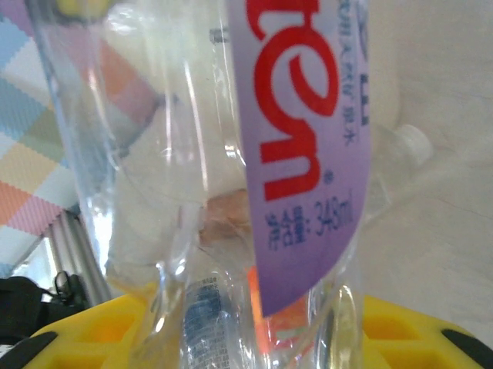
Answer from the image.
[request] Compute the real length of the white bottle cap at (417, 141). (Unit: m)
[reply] 0.04 m
